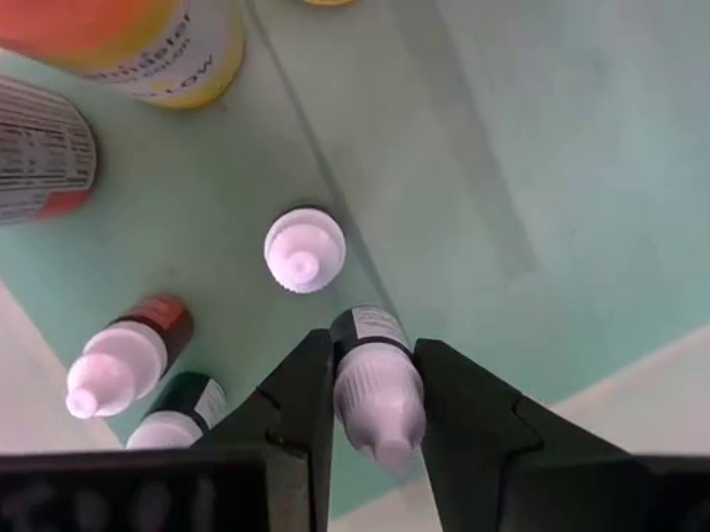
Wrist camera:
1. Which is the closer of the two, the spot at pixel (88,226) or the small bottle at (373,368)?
the small bottle at (373,368)
